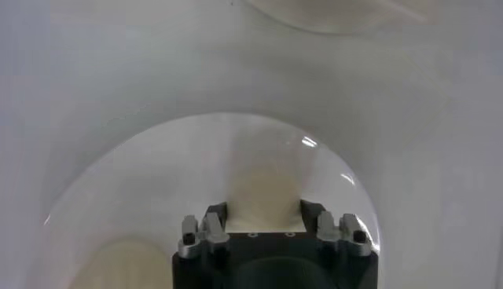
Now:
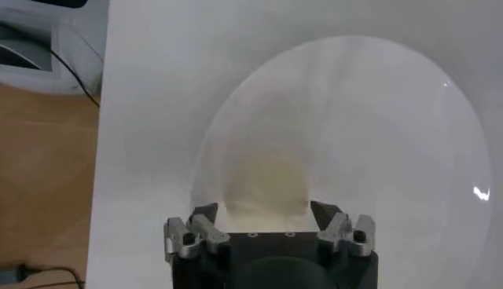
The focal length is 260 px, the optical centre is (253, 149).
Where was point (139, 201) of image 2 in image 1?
out of view
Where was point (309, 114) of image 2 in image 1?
[178, 193]
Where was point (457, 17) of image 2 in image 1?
[347, 82]
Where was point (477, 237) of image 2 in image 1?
out of view
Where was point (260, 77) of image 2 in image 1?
[112, 160]
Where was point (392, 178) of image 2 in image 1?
hidden
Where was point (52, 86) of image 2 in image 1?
out of view
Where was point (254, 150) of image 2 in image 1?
[114, 236]
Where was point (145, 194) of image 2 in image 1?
out of view
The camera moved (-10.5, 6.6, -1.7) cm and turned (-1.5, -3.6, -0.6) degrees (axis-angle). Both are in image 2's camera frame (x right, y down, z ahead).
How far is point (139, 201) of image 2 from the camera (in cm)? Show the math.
In image 1: out of view, so can't triangulate
Depth by eye ≈ 23.6 cm
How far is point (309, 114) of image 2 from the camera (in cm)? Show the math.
In image 1: (178, 193)
Lens distortion: small
Without the rotation = (178, 193) rotated by (1.5, 3.6, 0.6) degrees = (195, 185)
Disparity in x = 195 - 309 = -114 px
Pixels from centre = 195 - 253 = -58 px
Depth = (focal length · move right - pixels from centre · move ahead) / disparity = (260 · (-10.5) - (-58) · (-1.7)) / (-114) = (-2730 - 98.6) / (-114) = -2828.6 / (-114) = 24.8 cm
